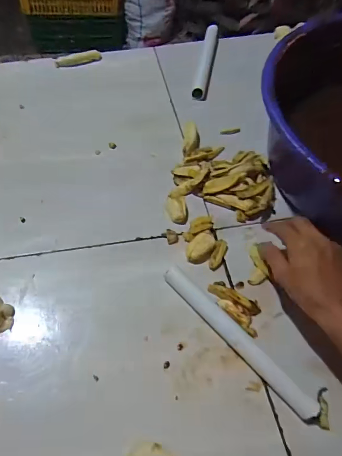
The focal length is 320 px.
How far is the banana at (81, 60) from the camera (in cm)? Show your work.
Endpoints: (55, 64), (101, 54)
Real size ≈ 10.7 cm
Size in the image = sqrt((101 - 55)^2 + (64 - 54)^2) = 47 px
Depth = focal length * real size / size in the image = 320 * 10.7 / 47 = 72.9 cm
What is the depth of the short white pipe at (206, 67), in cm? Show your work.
Endpoints: (213, 24), (197, 100)
Real size ≈ 17.0 cm
Size in the image = sqrt((213 - 197)^2 + (100 - 24)^2) = 78 px
Depth = focal length * real size / size in the image = 320 * 17.0 / 78 = 69.7 cm
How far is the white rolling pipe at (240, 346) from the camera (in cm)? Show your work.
Endpoints: (168, 270), (315, 417)
Real size ≈ 26.5 cm
Size in the image = sqrt((315 - 168)^2 + (417 - 270)^2) = 208 px
Depth = focal length * real size / size in the image = 320 * 26.5 / 208 = 40.8 cm
